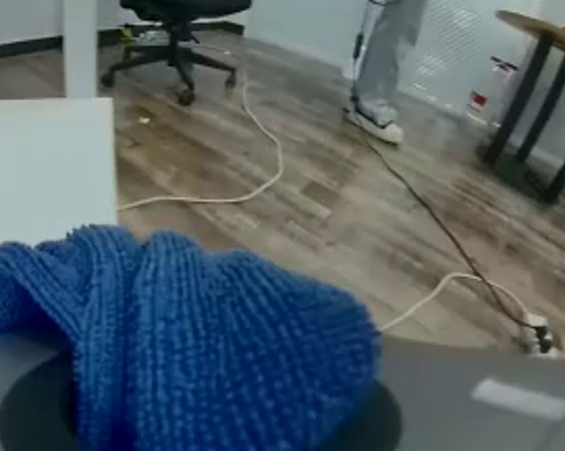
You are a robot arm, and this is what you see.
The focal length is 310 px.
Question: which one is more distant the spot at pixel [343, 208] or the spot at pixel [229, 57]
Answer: Of the spot at pixel [343, 208] and the spot at pixel [229, 57], the one farther from the camera is the spot at pixel [229, 57].

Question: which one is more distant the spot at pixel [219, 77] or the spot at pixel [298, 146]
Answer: Of the spot at pixel [219, 77] and the spot at pixel [298, 146], the one farther from the camera is the spot at pixel [219, 77].

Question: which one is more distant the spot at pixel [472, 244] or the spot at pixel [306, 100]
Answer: Of the spot at pixel [472, 244] and the spot at pixel [306, 100], the one farther from the camera is the spot at pixel [306, 100].

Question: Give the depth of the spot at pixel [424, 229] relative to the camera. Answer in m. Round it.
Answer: The spot at pixel [424, 229] lies at roughly 1.0 m from the camera.

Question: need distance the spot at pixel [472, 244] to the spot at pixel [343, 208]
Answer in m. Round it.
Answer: From the spot at pixel [472, 244] to the spot at pixel [343, 208] it is 0.5 m.

